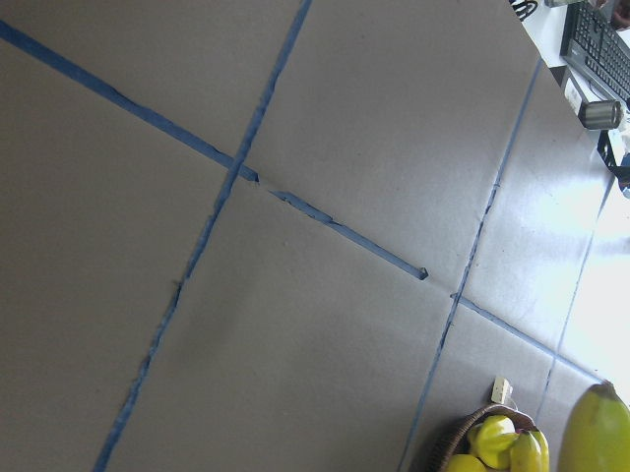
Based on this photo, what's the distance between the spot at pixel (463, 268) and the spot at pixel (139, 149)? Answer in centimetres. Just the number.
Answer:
46.5
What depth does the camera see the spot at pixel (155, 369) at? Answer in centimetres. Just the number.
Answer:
36.6
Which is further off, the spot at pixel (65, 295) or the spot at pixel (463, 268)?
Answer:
spot at pixel (463, 268)
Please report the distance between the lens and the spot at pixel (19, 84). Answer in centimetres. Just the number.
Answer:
28.6
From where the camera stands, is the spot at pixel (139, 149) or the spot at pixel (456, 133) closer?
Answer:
spot at pixel (139, 149)
